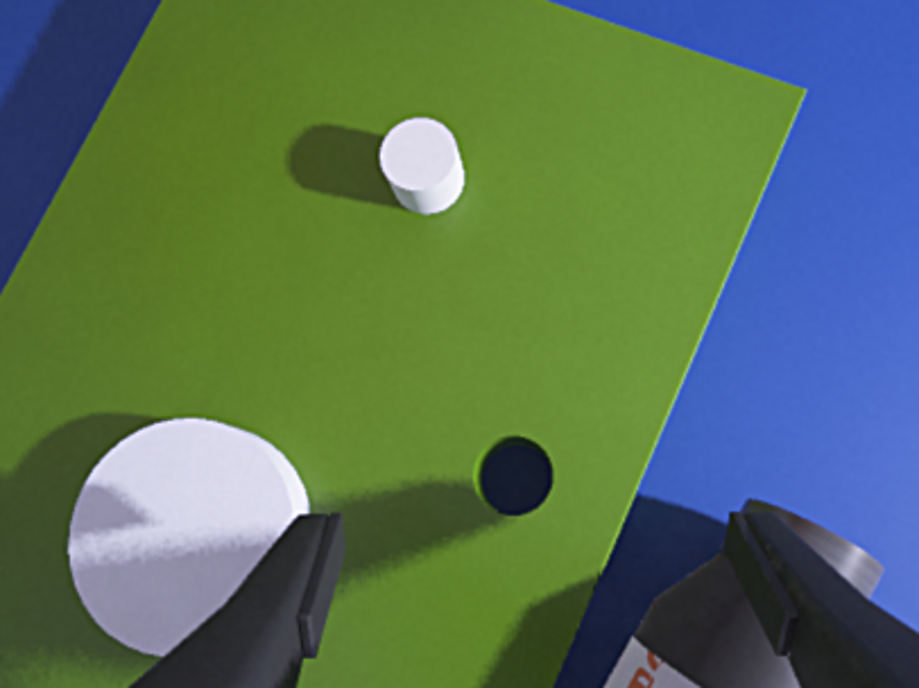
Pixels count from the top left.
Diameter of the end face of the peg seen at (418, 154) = 2 cm
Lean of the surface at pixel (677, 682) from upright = 51 degrees
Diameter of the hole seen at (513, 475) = 2 cm
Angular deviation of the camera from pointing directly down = 16 degrees
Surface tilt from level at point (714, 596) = 55 degrees
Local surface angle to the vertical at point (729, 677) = 72 degrees
